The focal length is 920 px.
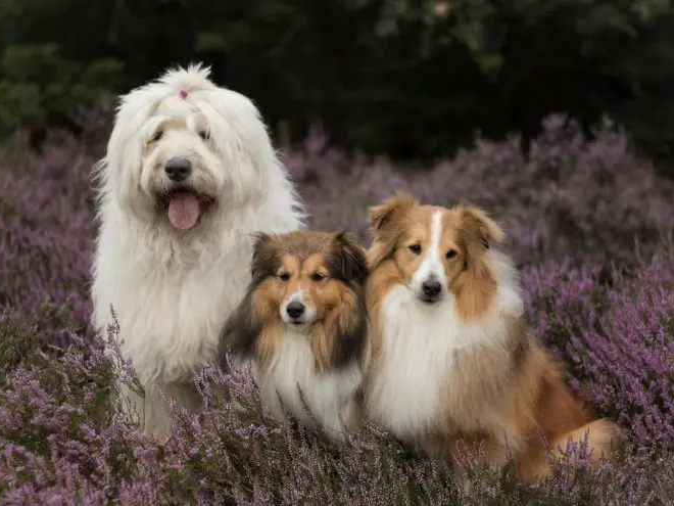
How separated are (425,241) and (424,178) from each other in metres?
3.87

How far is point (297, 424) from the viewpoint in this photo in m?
3.61

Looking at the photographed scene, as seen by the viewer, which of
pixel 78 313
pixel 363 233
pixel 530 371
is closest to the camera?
pixel 530 371

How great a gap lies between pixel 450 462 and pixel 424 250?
86cm

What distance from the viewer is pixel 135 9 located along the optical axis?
8.93 meters

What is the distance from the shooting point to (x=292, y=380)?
142 inches

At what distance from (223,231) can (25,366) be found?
4.13ft

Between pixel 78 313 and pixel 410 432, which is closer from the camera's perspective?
pixel 410 432

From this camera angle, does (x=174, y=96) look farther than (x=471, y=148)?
No

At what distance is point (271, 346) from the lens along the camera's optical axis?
3.59m

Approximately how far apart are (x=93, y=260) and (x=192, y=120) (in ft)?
4.59

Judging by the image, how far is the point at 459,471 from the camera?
3.54 m

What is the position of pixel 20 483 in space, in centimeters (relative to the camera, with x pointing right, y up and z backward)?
(-112, -81, -322)

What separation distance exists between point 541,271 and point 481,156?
2.15 metres

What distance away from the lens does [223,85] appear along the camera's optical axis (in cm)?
895

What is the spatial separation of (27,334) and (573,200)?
3.56 meters

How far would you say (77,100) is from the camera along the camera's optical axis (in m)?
8.25

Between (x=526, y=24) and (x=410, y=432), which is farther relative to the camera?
(x=526, y=24)

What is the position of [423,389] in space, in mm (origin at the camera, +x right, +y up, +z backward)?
(329, -522, -3518)

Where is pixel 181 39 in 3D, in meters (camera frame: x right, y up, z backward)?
(-1.54, 2.11, -9.05)

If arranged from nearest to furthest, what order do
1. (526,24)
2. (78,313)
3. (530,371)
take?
(530,371) < (78,313) < (526,24)

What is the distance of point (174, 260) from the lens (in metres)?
3.94

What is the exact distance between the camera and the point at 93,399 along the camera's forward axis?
144 inches
